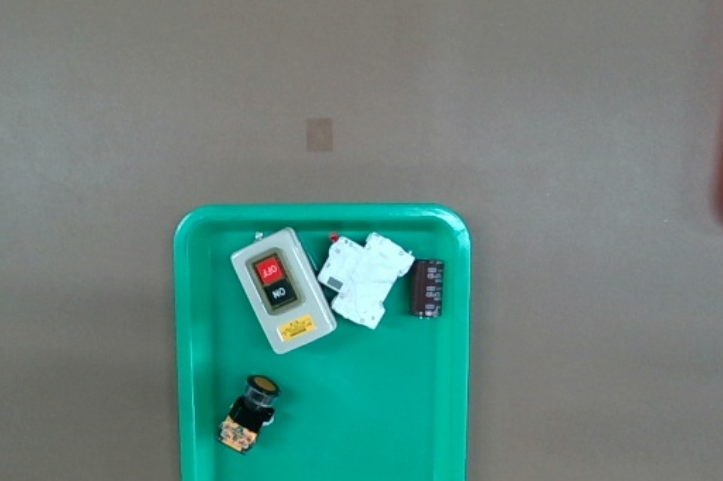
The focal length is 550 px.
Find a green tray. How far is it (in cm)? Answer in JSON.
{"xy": [355, 470], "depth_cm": 53.0}
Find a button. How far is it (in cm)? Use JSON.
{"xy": [280, 292], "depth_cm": 46.1}
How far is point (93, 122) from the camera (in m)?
0.504
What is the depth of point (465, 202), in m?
0.500
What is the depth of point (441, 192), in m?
0.500
